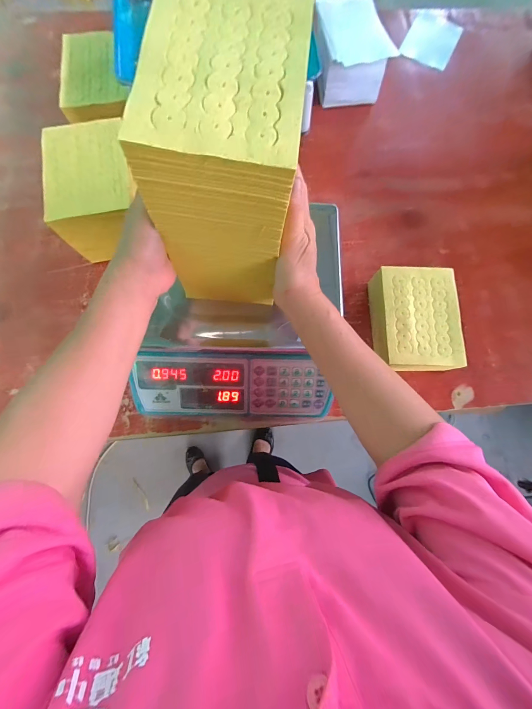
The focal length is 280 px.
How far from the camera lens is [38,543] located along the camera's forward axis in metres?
0.19

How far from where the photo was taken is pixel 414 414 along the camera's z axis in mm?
299

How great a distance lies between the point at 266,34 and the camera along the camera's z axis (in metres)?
0.21

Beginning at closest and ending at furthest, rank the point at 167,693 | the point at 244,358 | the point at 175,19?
the point at 167,693
the point at 175,19
the point at 244,358

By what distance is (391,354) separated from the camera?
16.65 inches

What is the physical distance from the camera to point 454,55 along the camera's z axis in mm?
630

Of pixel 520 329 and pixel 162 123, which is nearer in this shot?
pixel 162 123

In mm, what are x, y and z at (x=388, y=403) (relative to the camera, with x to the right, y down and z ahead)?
(131, 53, 303)

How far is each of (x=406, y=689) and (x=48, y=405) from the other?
0.30 metres

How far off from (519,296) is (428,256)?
17.1cm

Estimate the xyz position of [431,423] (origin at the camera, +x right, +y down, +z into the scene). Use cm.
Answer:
(17.2, 7.2, 29.4)

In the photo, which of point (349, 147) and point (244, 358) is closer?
point (244, 358)

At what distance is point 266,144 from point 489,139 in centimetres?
65.3

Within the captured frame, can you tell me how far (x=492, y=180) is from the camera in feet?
1.83

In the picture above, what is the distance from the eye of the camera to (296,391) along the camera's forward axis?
1.358 ft

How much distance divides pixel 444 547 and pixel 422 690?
0.11 metres

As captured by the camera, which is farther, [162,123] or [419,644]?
[162,123]

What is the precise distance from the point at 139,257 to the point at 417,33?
2.768 feet

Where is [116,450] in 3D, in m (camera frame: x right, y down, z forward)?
(-0.653, 0.421, 1.236)

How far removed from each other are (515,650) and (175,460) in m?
1.28

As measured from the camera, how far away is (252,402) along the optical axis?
0.42 meters

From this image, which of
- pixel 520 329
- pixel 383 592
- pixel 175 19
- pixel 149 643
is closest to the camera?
pixel 149 643

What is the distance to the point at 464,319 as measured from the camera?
0.50 m
